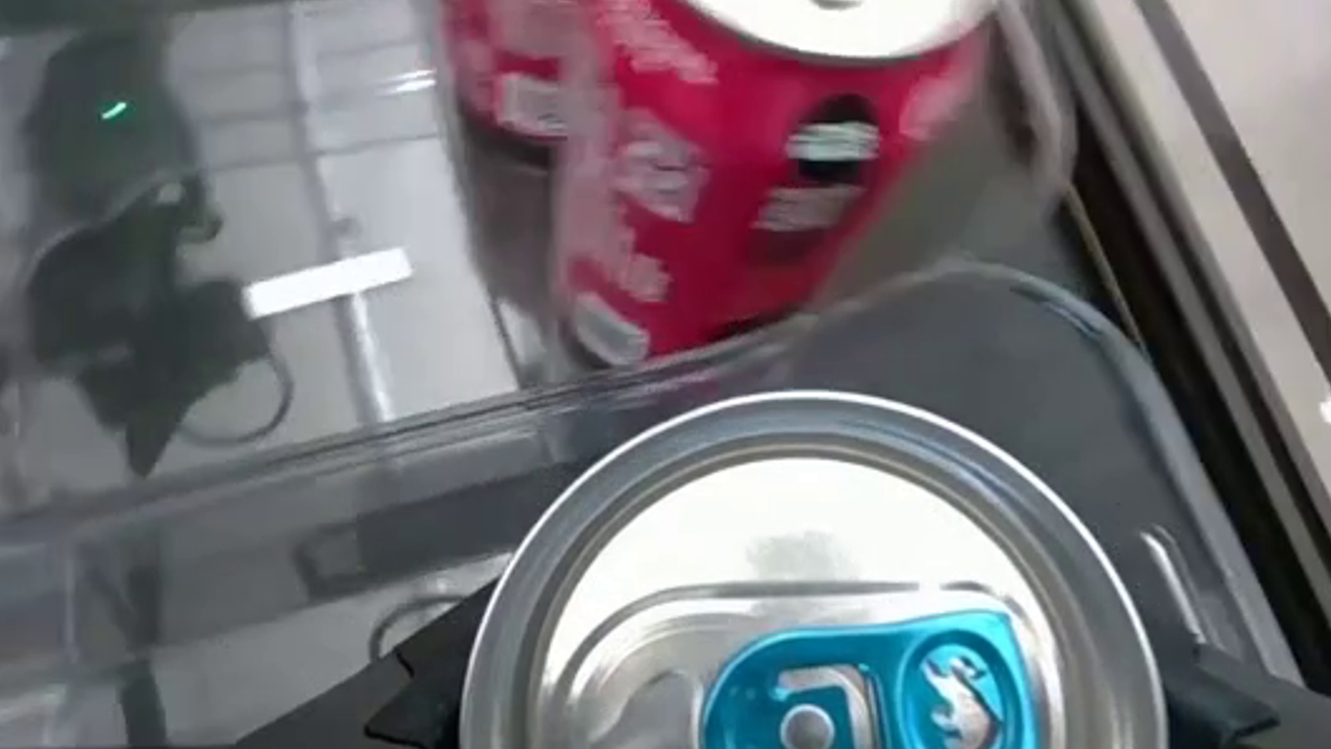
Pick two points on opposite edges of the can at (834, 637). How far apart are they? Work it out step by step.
Physical span ≈ 5.8 cm
Edge pixels: (475, 639), (1143, 636)
Apparent span = √((1143 − 475)² + (639 − 636)²) = 668 px
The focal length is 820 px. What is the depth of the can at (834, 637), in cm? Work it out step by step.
Depth = focal length × physical span / apparent span = 820 × 5.8 / 668 = 7.1 cm
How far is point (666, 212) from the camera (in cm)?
14.4
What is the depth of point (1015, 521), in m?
0.08
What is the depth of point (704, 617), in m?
0.07
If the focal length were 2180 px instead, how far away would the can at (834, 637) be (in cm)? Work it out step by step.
Depth = focal length × physical span / apparent span = 2180 × 5.8 / 668 = 18.9 cm
